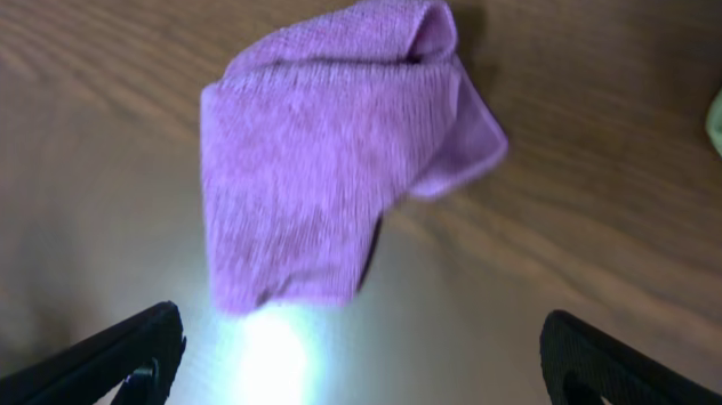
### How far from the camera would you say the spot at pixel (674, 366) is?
The distance between the lens and the spot at pixel (674, 366) is 22.2cm.

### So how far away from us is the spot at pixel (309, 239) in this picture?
The distance between the lens and the spot at pixel (309, 239) is 24.2cm.

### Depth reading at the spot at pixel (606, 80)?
Seen from the camera, the spot at pixel (606, 80) lies at a depth of 23.1cm.

